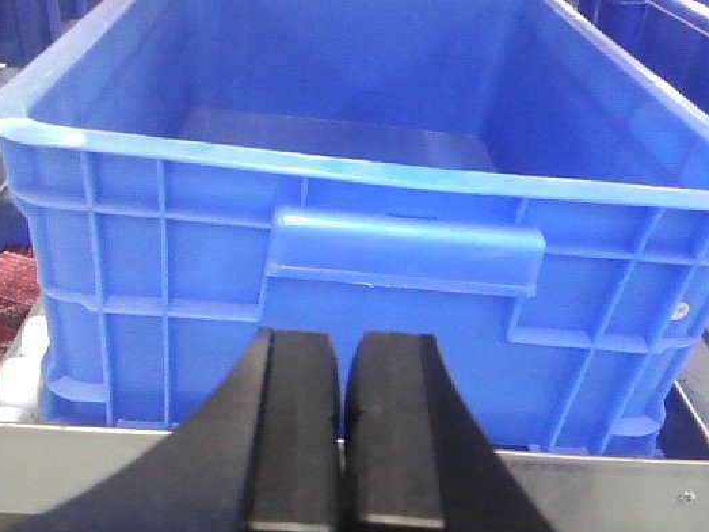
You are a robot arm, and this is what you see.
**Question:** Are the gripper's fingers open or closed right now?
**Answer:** The gripper looks closed or very nearly closed.

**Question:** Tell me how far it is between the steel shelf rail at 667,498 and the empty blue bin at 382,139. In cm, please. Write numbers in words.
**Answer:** Forty-one centimetres.

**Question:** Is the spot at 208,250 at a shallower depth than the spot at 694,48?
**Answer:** Yes.

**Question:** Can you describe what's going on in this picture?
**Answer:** A blue plastic bin with a ribbed front and a protruding handle sits on a pale metal surface, and no items can be seen inside it. Two dark gripper fingers reach in from the bottom of the view. More blue plastic shows behind the bin, and something red and something whitish are partly visible at the left.

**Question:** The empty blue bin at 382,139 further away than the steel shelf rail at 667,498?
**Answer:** Yes.

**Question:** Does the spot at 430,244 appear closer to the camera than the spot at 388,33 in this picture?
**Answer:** Yes.

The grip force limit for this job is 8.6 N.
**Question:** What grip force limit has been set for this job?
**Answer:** The grip force limit is 8.6 N.

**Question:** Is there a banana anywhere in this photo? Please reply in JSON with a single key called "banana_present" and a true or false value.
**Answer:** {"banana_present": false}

